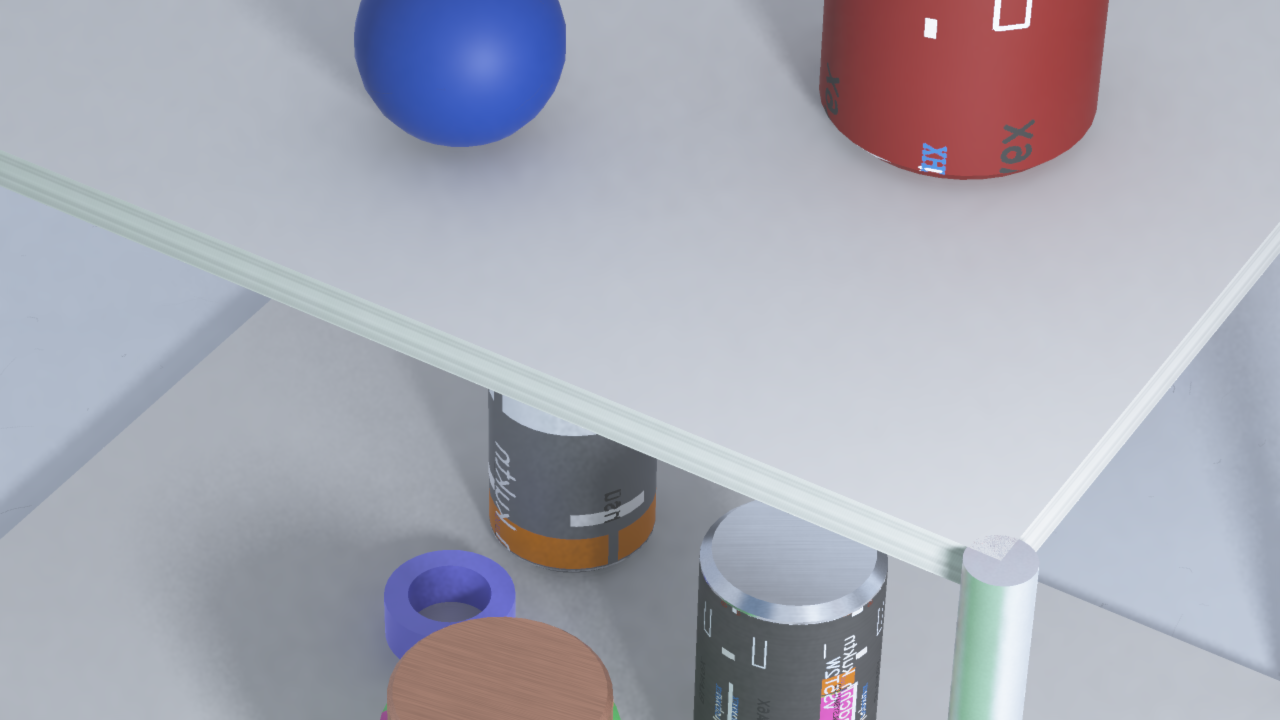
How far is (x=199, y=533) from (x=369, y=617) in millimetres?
84

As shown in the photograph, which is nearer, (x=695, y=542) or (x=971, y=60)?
(x=971, y=60)

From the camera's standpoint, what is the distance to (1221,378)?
66.00 inches

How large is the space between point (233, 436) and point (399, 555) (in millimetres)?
100

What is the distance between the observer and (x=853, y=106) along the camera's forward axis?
1.241 metres

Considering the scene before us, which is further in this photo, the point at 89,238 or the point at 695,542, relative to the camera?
the point at 89,238

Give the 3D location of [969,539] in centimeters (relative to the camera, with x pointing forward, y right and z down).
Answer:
(111.3, 9.3, 5.1)

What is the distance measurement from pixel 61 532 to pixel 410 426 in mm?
151

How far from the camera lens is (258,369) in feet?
5.399

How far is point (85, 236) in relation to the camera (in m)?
1.738

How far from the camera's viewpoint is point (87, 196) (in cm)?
123.7

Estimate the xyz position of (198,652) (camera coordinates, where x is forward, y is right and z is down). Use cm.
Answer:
(151.3, -16.9, 11.2)

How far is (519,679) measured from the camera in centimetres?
135.6

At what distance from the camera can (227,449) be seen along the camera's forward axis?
1.606m

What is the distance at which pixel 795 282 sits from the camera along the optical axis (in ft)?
3.946

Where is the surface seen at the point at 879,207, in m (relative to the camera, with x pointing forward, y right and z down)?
(1.233, 0.075, -0.048)

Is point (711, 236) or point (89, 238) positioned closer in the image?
point (711, 236)

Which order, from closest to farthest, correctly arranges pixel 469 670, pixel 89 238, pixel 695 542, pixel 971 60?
pixel 971 60 → pixel 469 670 → pixel 695 542 → pixel 89 238

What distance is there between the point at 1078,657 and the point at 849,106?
13.91 inches

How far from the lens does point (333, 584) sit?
1.544 m

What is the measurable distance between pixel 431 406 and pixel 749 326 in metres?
0.460

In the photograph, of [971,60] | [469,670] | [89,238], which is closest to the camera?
[971,60]

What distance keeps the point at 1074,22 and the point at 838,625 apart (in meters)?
0.255
